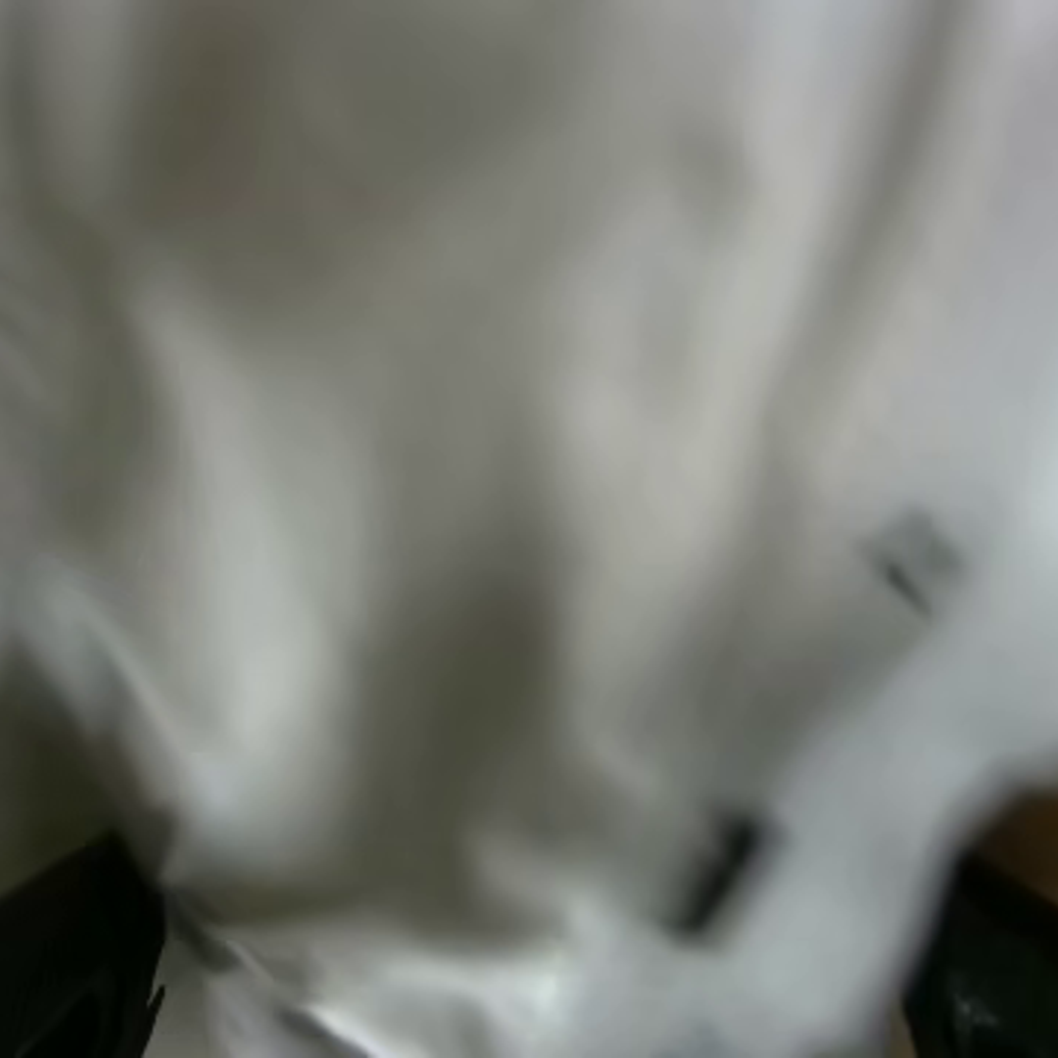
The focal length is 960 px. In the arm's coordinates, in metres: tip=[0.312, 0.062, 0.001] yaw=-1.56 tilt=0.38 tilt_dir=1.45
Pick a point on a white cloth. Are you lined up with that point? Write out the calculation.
White cloth: pixel (374, 365)
Spot straight below the gripper: (544, 876)
Offset right in the picture ~ -0.013 m
Offset up in the picture ~ 0.050 m
Picture right, in the arm's axes = (cos(yaw), sin(yaw)) = (cos(-1.56), sin(-1.56)) = (0.011, -1.000)
Picture up, in the arm's axes = (-sin(yaw), cos(yaw)) = (1.000, 0.011)
Move = offset right * picture right + offset up * picture up = -0.013 * (0.011, -1.000) + 0.050 * (1.000, 0.011) = (0.050, 0.014) m
Goal = tip + move = (0.312, 0.062) + (0.050, 0.014) = (0.362, 0.076) m
Distance to move = sqrt(0.050**2 + 0.014**2) = 0.052 m
Lined up (within 0.02 m)? 0.052 >= 0.02, so no
